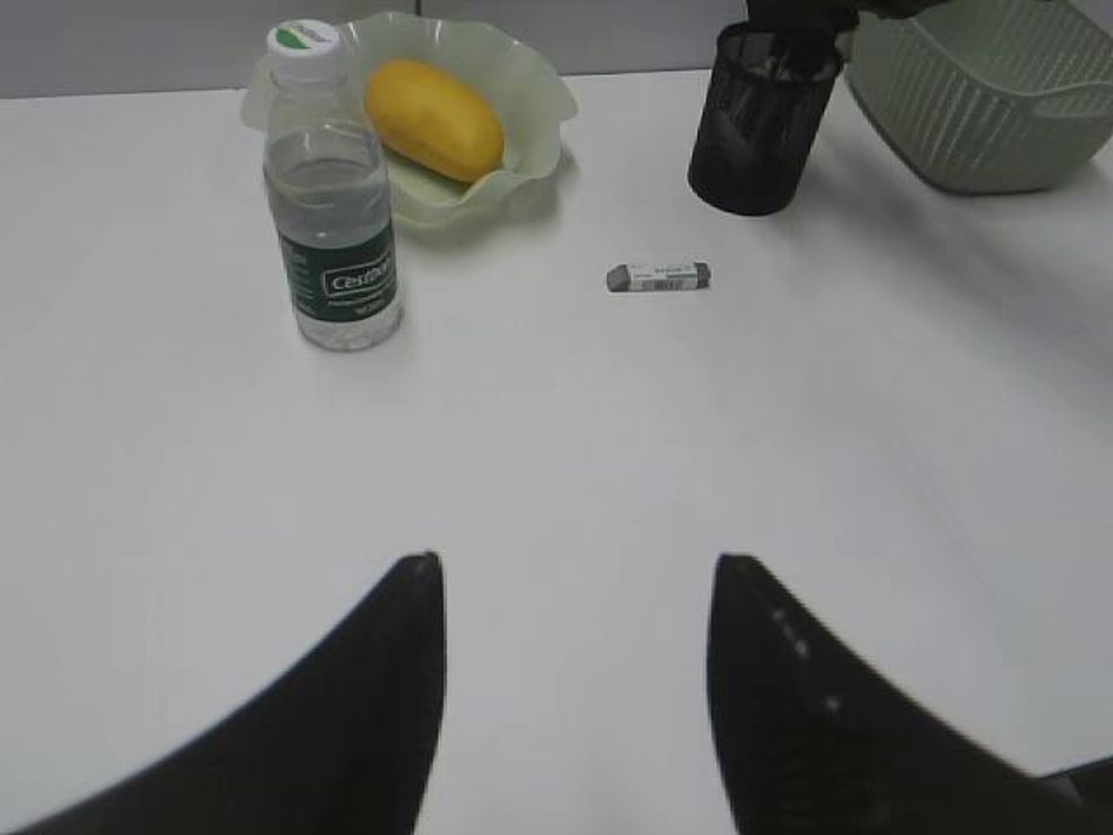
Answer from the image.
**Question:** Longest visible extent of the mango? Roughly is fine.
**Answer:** It measures roughly 0.11 m.

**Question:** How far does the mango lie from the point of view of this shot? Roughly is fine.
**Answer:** It's 0.56 m away.

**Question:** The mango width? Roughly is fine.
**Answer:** 0.06 m, roughly.

